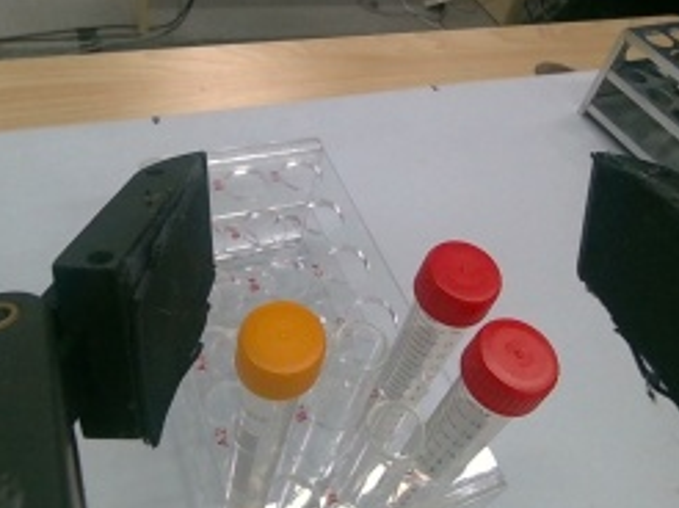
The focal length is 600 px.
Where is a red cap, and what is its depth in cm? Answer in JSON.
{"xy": [509, 368], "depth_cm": 13.8}
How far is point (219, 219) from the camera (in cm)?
22.8
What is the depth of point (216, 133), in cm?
36.5
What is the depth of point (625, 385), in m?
0.290
